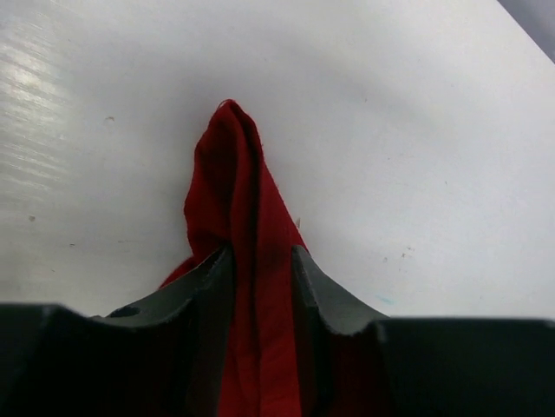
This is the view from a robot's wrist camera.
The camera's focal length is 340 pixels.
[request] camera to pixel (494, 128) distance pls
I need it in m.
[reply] 0.21 m
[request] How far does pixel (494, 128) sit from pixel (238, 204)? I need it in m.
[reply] 0.17 m
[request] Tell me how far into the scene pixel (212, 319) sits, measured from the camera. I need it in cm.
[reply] 11 cm
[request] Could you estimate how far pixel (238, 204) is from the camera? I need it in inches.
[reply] 6 in
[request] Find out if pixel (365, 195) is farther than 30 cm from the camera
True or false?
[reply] False
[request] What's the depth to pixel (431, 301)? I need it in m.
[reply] 0.23 m
